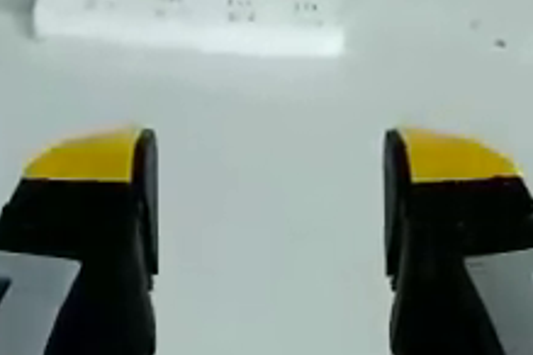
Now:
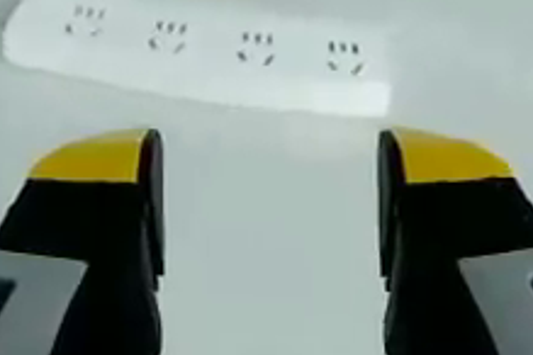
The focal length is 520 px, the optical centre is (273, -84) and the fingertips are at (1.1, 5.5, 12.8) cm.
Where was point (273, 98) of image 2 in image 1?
[253, 47]
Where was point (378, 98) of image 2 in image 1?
[334, 42]
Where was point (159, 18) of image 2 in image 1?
out of view
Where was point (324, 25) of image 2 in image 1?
out of view
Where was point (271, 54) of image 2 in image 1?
[252, 13]
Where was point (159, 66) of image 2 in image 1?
[163, 29]
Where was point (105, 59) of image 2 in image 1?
[119, 27]
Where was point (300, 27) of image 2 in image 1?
out of view
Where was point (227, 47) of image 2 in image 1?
[217, 10]
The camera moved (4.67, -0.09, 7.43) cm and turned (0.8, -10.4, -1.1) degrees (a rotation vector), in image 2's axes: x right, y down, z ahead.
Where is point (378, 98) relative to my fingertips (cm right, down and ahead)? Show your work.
Match in image 1: (334, 42)
Lens distortion: too large to triangulate
Depth ≈ 24.9 cm
Right of the camera ≈ 5.3 cm
Down from the camera ≈ 9.3 cm
From the fingertips = (right, down, depth) − fingertips = (5.3, 9.3, 24.9) − (1.1, 5.5, 12.8) = (4.2, 3.8, 12.1) cm
Would closing now pinch that exact spot? no
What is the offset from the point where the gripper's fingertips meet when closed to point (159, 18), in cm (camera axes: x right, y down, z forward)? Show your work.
Match in image 1: out of view, so can't triangulate
Depth ≈ 26.3 cm
Right of the camera ≈ -6.0 cm
Down from the camera ≈ 5.3 cm
From the fingertips = (right, down, depth) − fingertips = (-6.0, 5.3, 26.3) − (1.1, 5.5, 12.8) = (-7.1, -0.2, 13.5) cm
Would closing now pinch that exact spot? no
